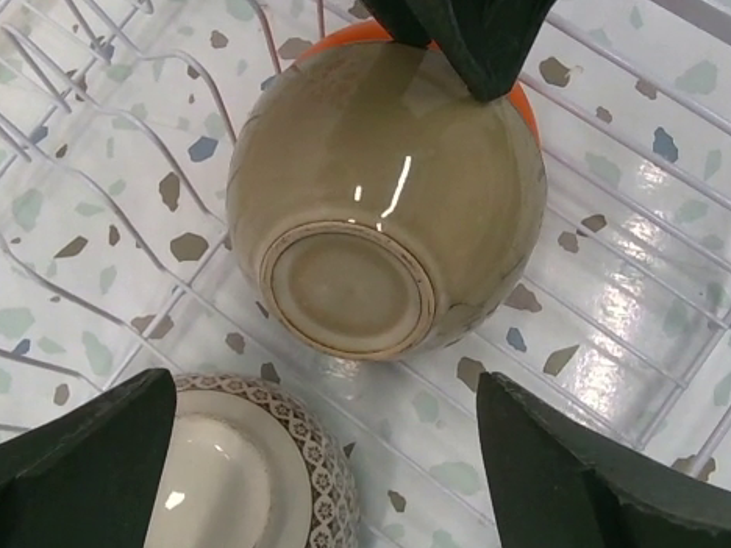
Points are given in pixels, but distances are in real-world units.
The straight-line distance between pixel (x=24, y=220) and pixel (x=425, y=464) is 231 millimetres.
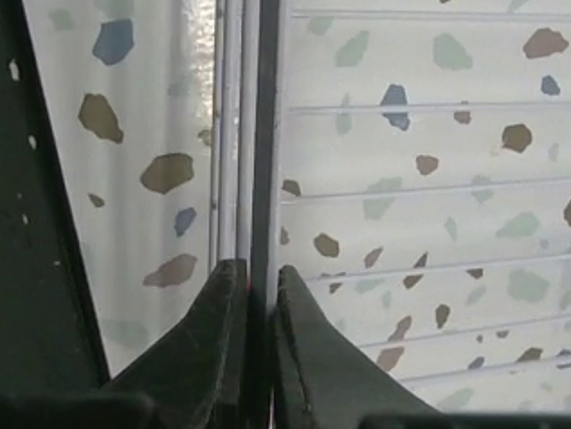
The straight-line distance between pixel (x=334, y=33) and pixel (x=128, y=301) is 124 millimetres.
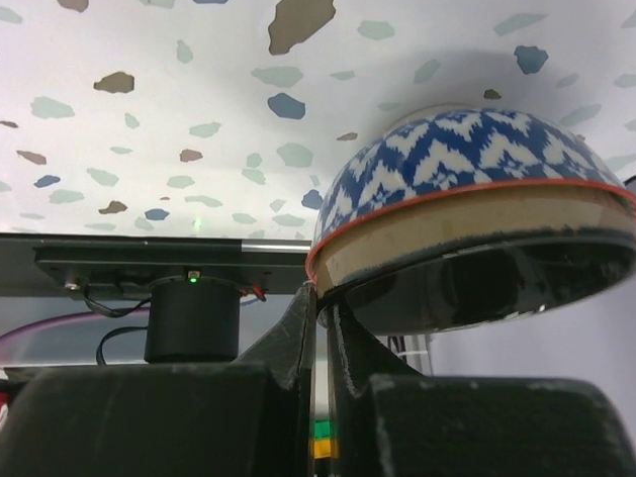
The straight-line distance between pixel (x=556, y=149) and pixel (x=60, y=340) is 551 millimetres.
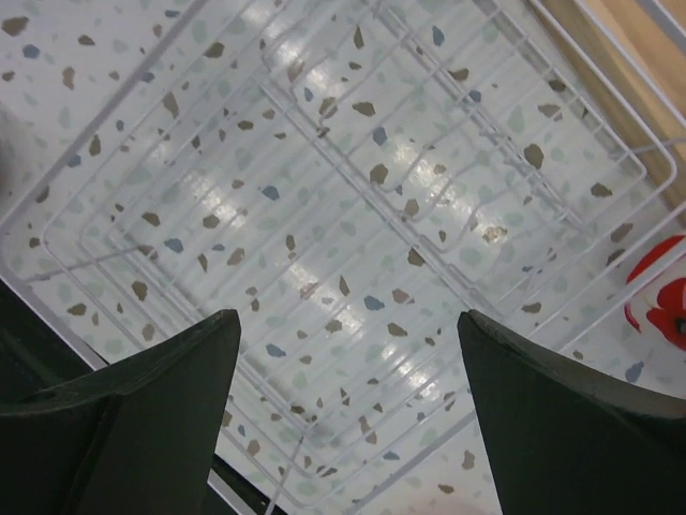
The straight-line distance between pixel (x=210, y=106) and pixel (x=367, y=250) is 186 millimetres.
